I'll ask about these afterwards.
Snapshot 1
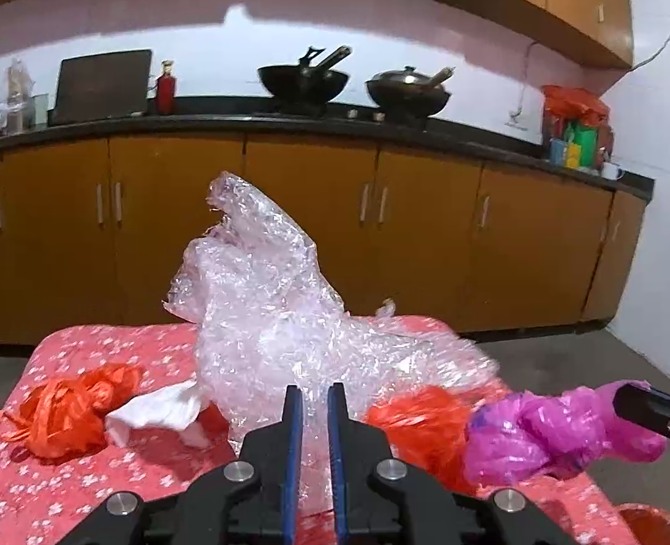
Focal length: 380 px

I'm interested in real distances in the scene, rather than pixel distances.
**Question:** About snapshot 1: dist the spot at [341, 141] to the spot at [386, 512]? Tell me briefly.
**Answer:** Roughly 1069 millimeters.

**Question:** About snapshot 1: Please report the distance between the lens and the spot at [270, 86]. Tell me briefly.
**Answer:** Roughly 1173 millimeters.

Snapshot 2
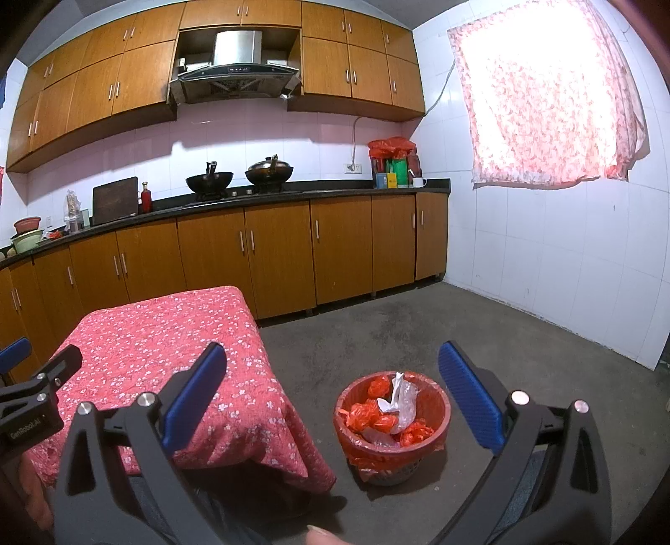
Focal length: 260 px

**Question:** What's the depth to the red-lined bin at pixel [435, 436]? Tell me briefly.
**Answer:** Somewhere near 443 millimeters.

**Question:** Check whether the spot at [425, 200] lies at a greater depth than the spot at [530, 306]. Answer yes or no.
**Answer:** Yes

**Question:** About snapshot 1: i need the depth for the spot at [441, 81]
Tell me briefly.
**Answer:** Somewhere near 1070 millimeters.

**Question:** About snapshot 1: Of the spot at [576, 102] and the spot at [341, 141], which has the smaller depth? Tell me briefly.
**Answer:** Pretty sure it's the spot at [341, 141].

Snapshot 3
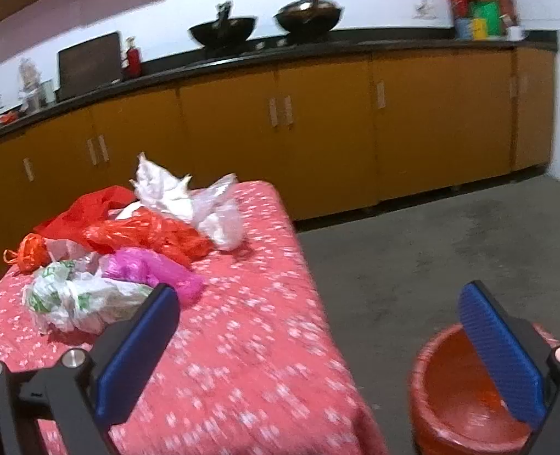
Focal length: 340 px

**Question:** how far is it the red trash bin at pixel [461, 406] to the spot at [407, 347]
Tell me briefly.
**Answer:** They're about 289 millimeters apart.

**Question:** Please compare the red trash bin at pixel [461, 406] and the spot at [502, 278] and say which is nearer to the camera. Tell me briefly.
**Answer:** Pretty sure it's the red trash bin at pixel [461, 406].

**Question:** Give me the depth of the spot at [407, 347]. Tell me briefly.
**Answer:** Maybe 849 millimeters.

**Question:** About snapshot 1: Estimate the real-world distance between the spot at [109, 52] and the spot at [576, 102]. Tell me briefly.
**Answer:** I'd say 2211 millimeters.

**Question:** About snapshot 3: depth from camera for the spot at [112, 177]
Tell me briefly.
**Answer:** Around 1287 millimeters.

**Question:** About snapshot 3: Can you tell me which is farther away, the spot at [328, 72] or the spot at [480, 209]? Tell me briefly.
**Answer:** That's the spot at [480, 209].

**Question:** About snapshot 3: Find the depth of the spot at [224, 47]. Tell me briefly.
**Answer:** It's roughly 1351 millimeters from the lens.

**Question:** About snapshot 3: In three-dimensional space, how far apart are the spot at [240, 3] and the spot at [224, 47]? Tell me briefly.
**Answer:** Around 409 millimeters, point to point.

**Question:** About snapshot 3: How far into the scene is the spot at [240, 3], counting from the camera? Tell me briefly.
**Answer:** About 1501 millimeters.

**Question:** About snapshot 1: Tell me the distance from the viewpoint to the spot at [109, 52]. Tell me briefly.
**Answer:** I'd estimate 1181 millimeters.

